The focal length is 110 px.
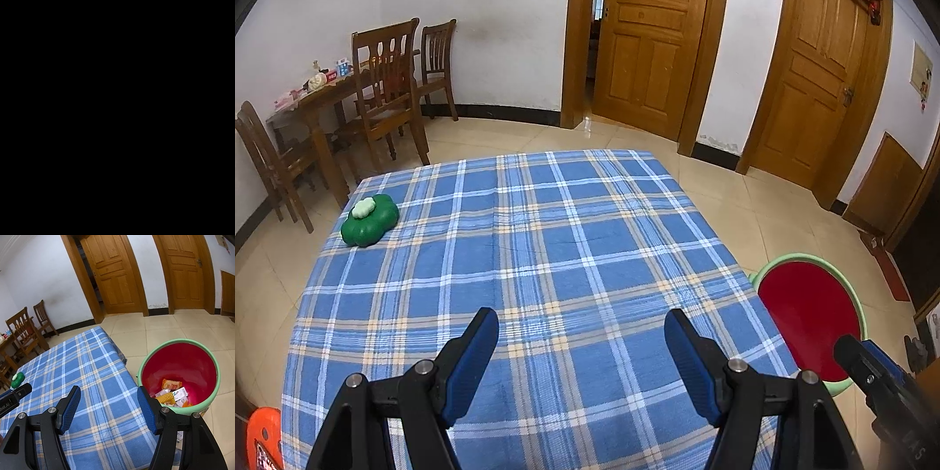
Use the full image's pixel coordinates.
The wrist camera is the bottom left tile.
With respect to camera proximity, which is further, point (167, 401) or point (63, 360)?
point (63, 360)

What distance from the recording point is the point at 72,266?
1.323 metres

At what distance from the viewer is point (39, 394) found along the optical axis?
0.278 metres

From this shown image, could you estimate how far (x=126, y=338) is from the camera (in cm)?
142.4

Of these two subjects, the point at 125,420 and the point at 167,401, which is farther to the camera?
the point at 167,401

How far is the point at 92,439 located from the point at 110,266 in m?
2.174

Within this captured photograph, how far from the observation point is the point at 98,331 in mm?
483

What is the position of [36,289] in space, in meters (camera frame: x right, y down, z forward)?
(-1.634, -1.347, 1.597)

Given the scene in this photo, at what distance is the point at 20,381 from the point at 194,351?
0.697 meters

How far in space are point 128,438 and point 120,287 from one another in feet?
6.925

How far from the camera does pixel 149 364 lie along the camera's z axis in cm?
35.3

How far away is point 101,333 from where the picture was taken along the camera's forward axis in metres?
0.455

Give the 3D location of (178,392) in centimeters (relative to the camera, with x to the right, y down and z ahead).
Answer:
(27.0, 16.9, 41.5)

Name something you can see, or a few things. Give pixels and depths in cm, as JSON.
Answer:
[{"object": "blue plaid tablecloth", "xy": [83, 379], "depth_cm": 28.2}]

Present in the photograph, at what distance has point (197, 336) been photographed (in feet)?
3.591

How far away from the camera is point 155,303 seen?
1.612 m

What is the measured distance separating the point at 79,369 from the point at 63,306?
203.7 centimetres

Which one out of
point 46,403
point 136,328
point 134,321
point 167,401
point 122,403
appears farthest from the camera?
point 134,321
